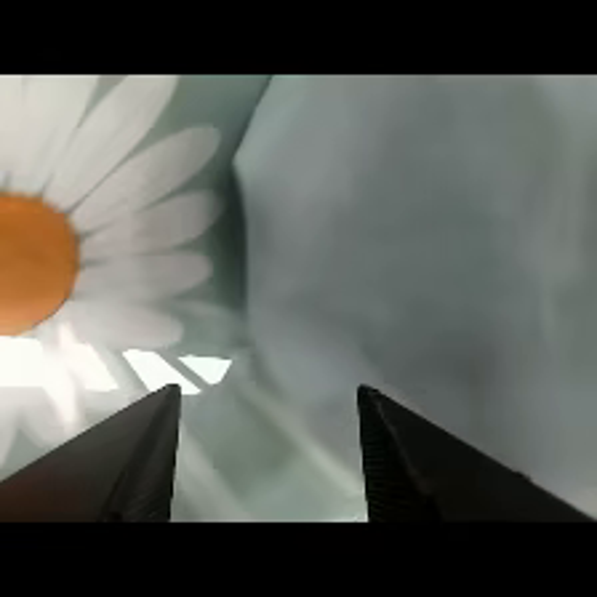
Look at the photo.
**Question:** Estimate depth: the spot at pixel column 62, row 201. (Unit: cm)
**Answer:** 15.0cm

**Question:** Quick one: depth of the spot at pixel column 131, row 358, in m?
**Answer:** 0.188m

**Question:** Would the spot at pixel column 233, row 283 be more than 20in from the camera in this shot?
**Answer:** no

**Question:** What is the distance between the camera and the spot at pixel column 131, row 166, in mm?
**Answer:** 157mm

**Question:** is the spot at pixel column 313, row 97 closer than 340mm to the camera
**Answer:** yes

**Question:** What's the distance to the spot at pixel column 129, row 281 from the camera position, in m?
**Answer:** 0.173m

